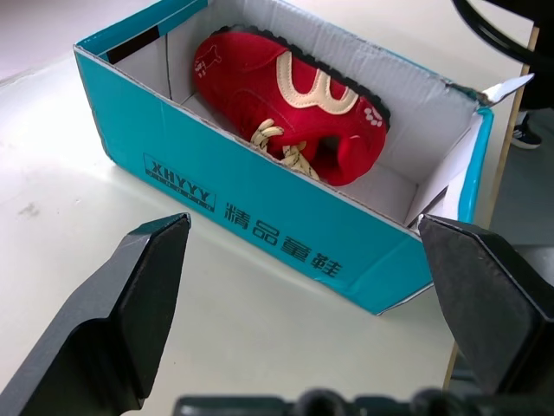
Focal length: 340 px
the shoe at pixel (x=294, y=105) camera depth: 22.8 centimeters.
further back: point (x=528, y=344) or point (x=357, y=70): Point (x=357, y=70).
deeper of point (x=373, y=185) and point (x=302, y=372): Point (x=373, y=185).
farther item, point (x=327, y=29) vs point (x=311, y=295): Point (x=327, y=29).
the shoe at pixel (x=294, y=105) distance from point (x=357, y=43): 6.1 centimeters.
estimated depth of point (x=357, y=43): 23.0 centimeters.
